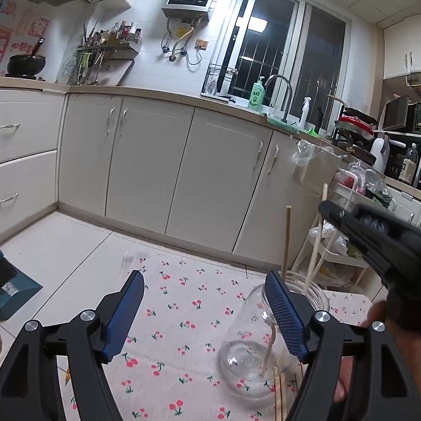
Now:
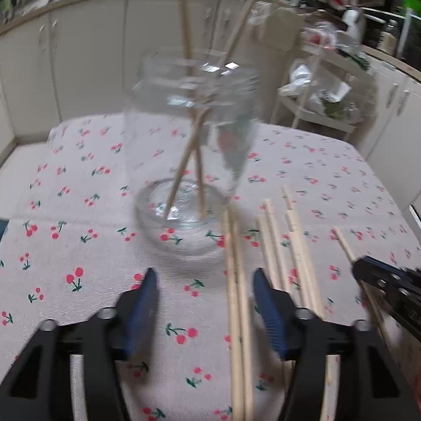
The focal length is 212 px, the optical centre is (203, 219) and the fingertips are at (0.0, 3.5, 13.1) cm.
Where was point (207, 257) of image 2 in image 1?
[264, 398]
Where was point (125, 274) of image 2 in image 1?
[213, 408]
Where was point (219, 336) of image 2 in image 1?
out of view
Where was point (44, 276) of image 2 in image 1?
[148, 402]
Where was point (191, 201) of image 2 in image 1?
[255, 361]
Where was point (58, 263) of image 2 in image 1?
[160, 394]
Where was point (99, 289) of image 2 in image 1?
[195, 417]
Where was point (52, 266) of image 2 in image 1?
[155, 396]
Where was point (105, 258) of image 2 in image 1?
[198, 396]
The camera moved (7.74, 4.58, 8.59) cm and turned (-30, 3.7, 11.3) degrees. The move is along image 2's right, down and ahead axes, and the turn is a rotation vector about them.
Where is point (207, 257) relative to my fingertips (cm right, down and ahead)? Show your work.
In image 1: (264, 398)
Lens distortion: too large to triangulate
Estimated depth ~ 15.1 cm
Right of the camera = (x - centre x) * depth / focal length = (207 - 203) * 15.1 / 212 = 0.3 cm
Down from the camera = (y - centre y) * depth / focal length = (257 - 219) * 15.1 / 212 = 2.7 cm
From the fingertips = (right, down, depth) - fingertips = (0.3, 2.7, 15.1) - (0.0, 3.5, 13.1) = (0.3, -0.8, 2.0) cm
If I closed now, would that point be between the fingertips? no
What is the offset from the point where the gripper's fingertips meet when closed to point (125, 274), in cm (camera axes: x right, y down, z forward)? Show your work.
In image 1: (213, 408)
Lens distortion: too large to triangulate
Estimated depth ~ 13.2 cm
Right of the camera ~ -5.2 cm
Down from the camera ~ 3.7 cm
From the fingertips = (right, down, depth) - fingertips = (-5.2, 3.7, 13.2) - (0.0, 3.5, 13.1) = (-5.2, 0.2, 0.1) cm
If I closed now, would that point be between the fingertips? no
